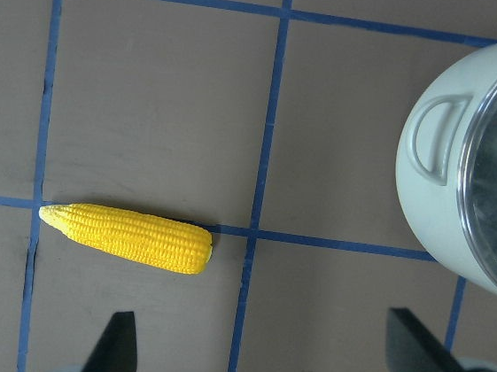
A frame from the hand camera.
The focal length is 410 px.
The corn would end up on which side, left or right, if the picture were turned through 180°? Right.
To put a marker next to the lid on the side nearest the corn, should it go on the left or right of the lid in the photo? Left.
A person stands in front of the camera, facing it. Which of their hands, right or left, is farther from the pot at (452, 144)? Right.
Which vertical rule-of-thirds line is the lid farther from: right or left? Left.
